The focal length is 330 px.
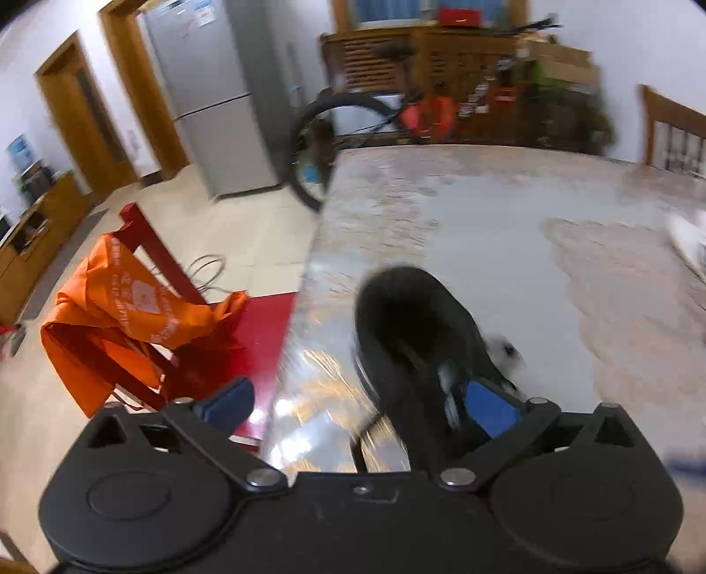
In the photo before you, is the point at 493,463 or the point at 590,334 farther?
the point at 590,334

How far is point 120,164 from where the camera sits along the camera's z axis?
256.7 cm

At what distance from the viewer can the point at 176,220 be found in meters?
2.045

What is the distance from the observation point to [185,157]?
8.625 feet

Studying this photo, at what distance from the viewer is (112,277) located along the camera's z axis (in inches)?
20.15

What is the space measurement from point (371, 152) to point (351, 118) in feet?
4.012

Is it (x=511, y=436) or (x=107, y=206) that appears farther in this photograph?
(x=107, y=206)

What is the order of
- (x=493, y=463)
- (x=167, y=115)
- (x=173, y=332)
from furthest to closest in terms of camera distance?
(x=167, y=115)
(x=173, y=332)
(x=493, y=463)

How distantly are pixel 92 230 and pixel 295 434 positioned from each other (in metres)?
3.376

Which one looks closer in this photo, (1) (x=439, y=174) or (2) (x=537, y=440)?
(2) (x=537, y=440)

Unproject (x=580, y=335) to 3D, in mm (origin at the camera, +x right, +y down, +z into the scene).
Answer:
(239, 35, 301)

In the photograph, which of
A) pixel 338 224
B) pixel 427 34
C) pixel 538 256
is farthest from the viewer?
pixel 427 34

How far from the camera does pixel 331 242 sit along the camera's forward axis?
0.448 metres

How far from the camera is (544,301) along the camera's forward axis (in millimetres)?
336

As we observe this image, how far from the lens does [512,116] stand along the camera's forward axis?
1.244 metres

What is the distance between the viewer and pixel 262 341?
78.7 centimetres

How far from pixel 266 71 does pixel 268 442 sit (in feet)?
6.945

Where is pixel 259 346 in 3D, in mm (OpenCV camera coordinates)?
(-252, 106, 779)

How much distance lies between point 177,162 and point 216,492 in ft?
11.132

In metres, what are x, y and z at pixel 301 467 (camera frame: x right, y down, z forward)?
(-0.054, 0.146, 0.265)

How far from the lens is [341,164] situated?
592mm

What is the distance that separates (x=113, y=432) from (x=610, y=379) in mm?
385

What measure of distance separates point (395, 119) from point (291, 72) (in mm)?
1099
